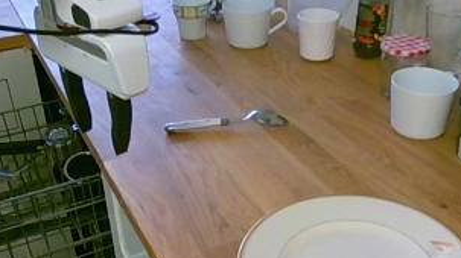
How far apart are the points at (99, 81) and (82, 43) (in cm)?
4.8
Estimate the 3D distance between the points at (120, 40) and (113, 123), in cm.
12.4
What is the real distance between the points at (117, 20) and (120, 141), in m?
0.170
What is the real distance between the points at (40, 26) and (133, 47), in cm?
17.8
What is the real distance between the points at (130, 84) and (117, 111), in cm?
6.5
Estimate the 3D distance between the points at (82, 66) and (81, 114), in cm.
10.3
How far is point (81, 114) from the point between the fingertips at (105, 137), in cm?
4.7
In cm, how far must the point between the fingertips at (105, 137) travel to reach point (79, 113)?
4.9
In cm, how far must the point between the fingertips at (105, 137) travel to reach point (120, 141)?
5.3
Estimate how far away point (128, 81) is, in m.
0.650
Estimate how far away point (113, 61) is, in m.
0.635
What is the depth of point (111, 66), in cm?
65.1
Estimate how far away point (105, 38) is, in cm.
62.7
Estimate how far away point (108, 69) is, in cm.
65.9
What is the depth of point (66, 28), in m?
0.672
